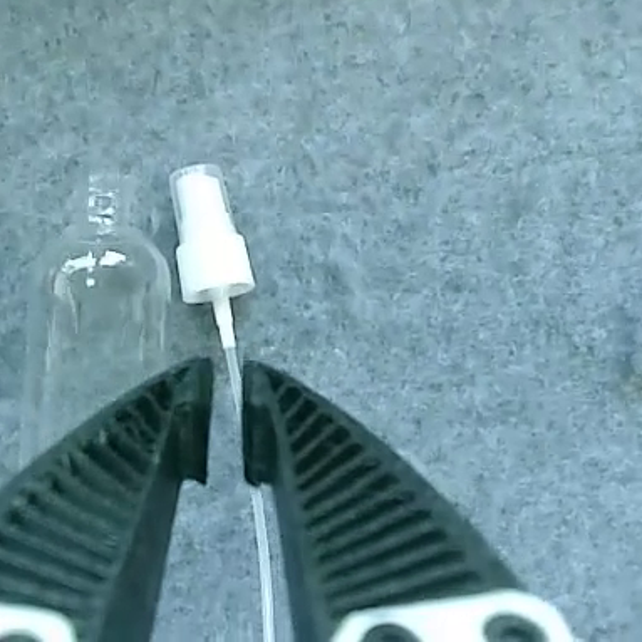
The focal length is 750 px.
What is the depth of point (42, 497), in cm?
9.2
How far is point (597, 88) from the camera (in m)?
0.26
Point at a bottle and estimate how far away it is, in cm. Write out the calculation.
Position in the image: (103, 280)
Edges: (30, 317), (165, 326)
Size in the image = √((165 - 30)² + (326 - 317)²) = 135 px
Physical size ≈ 4.4 cm
Depth = focal length · physical size / size in the image = 750 · 4.4 / 135 = 24.4 cm
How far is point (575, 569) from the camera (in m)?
0.23
